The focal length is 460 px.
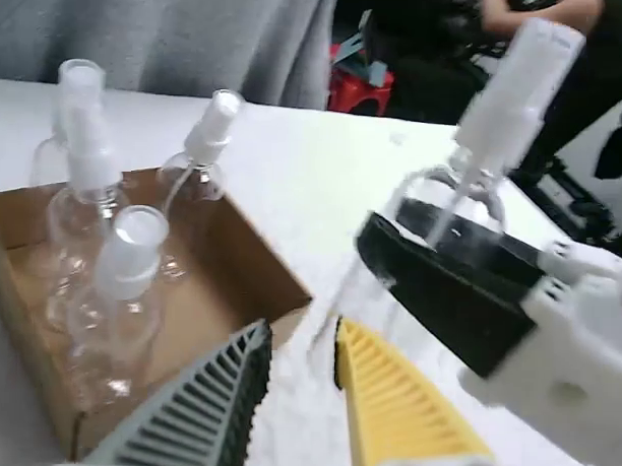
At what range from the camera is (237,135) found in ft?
1.59

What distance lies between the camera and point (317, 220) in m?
0.44

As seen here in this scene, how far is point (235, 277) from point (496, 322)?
24.8 centimetres

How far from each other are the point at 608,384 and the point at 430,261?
0.06 metres

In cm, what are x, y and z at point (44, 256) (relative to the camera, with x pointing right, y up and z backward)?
(-17.7, -1.6, -30.5)

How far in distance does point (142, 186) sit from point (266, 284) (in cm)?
11.4

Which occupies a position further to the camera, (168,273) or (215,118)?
(168,273)

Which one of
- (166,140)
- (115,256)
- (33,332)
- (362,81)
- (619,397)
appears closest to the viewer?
(619,397)

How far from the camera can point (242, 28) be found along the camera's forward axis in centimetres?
47.7

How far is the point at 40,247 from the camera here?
310 millimetres

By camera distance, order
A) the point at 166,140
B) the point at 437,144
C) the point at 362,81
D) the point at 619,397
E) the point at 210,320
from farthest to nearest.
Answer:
the point at 362,81 → the point at 437,144 → the point at 166,140 → the point at 210,320 → the point at 619,397

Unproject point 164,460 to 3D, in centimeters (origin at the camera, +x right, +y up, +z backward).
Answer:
(-2.5, -3.9, -7.8)

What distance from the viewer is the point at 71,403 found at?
0.705ft

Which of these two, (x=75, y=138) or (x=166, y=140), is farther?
(x=166, y=140)

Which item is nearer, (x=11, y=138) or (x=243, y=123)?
(x=11, y=138)

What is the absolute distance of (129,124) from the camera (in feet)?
1.42

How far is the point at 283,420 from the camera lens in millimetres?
309

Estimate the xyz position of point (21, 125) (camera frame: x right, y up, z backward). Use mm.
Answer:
(-239, 89, -381)

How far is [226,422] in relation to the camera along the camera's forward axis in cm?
8.9

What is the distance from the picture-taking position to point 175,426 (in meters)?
0.09

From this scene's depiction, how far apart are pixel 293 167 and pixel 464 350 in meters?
0.37

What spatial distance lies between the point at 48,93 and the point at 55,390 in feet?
0.97

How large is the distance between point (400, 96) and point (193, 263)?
52.24 inches
